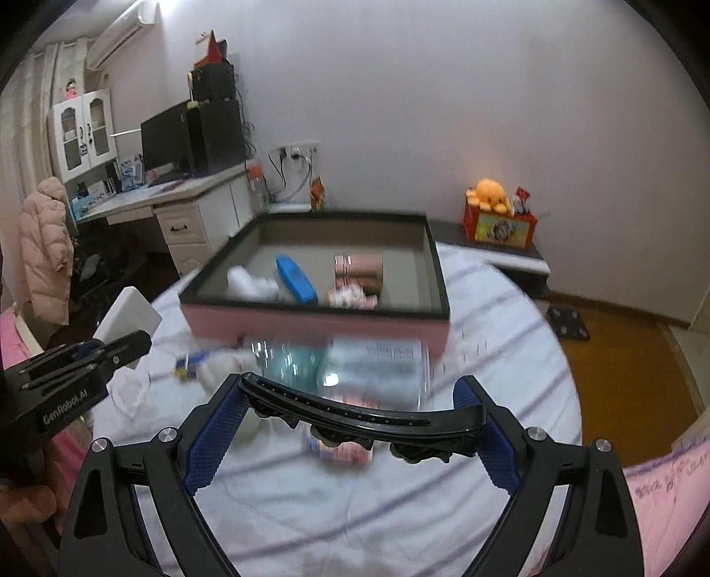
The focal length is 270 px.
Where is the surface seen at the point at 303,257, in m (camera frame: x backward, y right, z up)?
(-0.407, -0.070, 0.071)

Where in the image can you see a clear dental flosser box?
(377, 369)

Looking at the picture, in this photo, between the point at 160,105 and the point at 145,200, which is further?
the point at 160,105

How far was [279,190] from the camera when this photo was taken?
1.39m

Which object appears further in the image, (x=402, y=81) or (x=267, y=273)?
(x=402, y=81)

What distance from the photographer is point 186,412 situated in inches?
8.11

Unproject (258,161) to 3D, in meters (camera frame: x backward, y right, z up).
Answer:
(-1.294, -0.499, 0.783)

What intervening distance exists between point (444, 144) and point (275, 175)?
2.928 ft

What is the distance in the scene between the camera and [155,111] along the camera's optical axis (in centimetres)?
114.8

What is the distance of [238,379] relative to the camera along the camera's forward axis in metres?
0.10

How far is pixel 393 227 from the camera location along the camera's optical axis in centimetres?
41.3

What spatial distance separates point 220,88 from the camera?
2.903ft

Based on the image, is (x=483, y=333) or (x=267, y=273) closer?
(x=483, y=333)

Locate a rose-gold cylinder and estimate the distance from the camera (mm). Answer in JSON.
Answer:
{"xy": [360, 270], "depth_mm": 301}

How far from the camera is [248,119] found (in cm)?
115.6

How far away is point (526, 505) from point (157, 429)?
0.899 feet

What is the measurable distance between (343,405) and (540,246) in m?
1.58

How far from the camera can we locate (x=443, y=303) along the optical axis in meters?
0.23

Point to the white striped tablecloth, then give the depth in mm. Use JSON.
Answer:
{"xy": [488, 355], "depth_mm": 246}

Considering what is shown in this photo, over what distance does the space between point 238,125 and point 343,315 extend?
1.38 meters

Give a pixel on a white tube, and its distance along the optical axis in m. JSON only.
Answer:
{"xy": [249, 282], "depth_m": 0.277}

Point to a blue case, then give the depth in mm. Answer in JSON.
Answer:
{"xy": [296, 279], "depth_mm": 333}

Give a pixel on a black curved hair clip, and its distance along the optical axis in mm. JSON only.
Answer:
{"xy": [360, 412], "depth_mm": 87}
